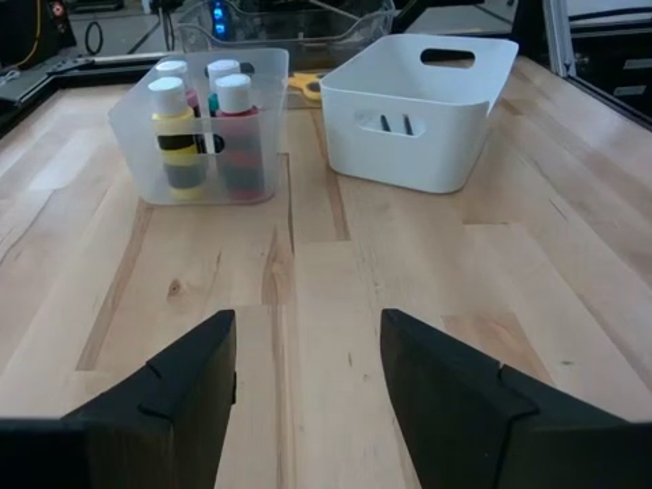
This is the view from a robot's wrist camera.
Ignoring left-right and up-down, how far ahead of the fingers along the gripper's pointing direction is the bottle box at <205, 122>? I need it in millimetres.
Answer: Approximately 255 mm.
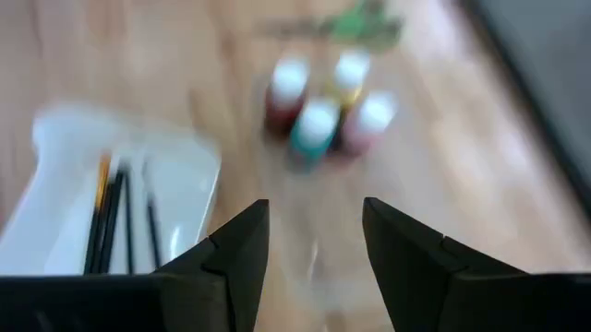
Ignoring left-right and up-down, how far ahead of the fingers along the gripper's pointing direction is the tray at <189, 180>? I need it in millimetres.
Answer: Approximately 185 mm.
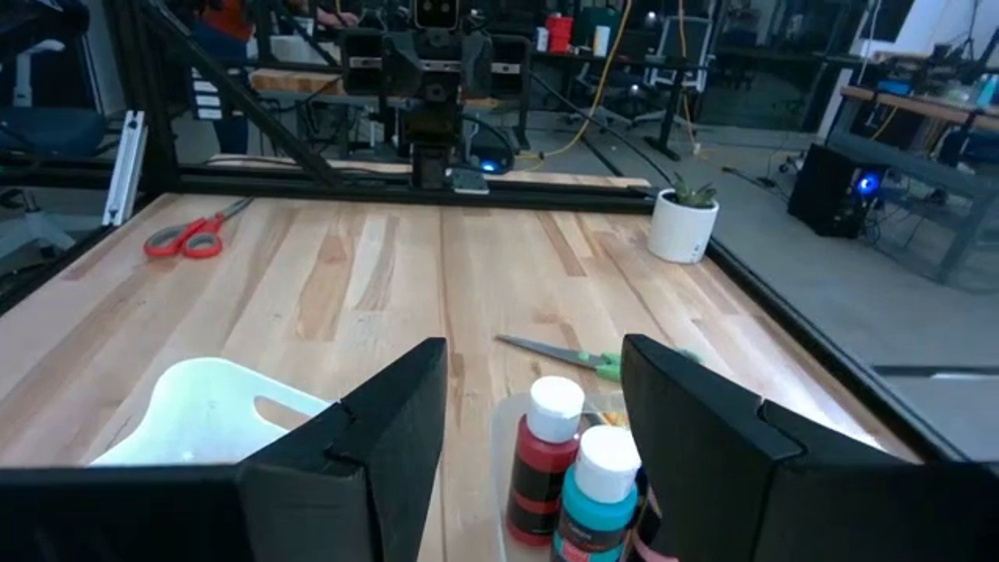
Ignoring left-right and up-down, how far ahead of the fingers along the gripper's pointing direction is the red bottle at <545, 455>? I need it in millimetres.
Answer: Approximately 109 mm.
